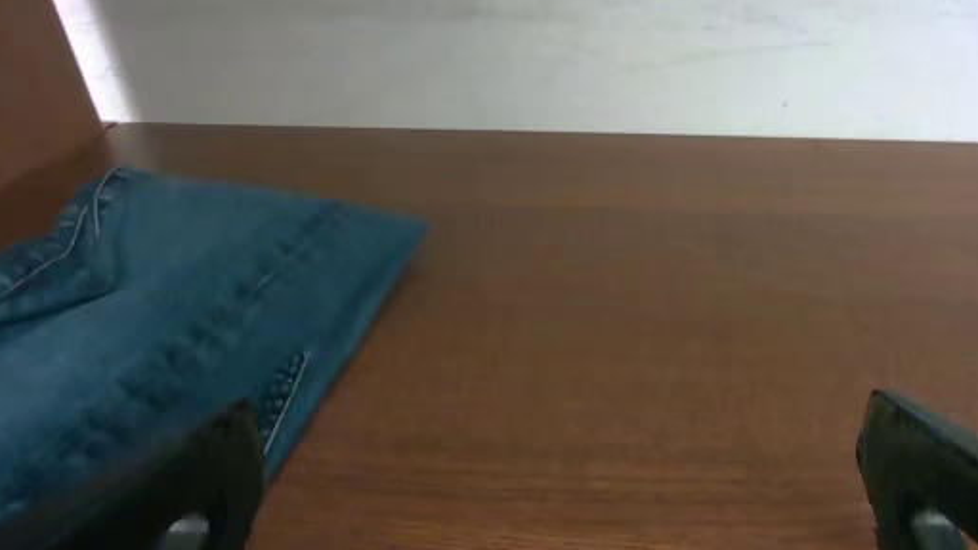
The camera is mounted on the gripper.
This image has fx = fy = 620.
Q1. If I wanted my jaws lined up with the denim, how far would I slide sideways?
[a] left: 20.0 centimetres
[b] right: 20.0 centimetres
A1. a

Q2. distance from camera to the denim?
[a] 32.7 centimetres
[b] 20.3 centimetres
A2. a

